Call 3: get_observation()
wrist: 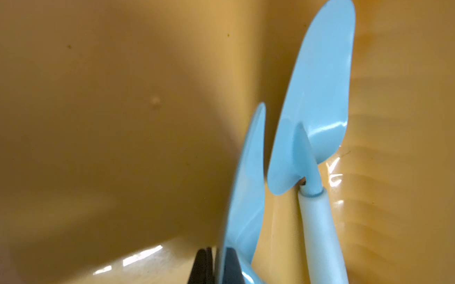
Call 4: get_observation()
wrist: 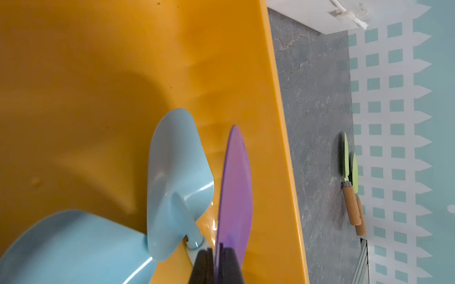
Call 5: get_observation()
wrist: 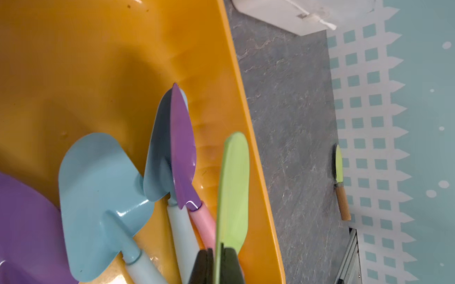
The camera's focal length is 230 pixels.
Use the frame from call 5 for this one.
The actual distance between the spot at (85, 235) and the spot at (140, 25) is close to 16cm.
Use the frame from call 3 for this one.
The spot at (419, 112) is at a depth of 13cm.
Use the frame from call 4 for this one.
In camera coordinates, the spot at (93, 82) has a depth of 12cm.
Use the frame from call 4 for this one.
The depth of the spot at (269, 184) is 18cm.
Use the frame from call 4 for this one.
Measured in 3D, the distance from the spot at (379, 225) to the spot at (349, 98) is 40cm.
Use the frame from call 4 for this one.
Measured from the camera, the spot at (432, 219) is 66cm away.
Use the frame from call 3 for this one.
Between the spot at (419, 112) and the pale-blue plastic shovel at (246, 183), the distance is 10cm.
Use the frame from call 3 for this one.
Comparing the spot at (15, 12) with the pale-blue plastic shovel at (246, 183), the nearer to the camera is the spot at (15, 12).
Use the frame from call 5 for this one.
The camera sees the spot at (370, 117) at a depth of 72cm.
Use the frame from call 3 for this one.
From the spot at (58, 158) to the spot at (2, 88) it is 2cm.
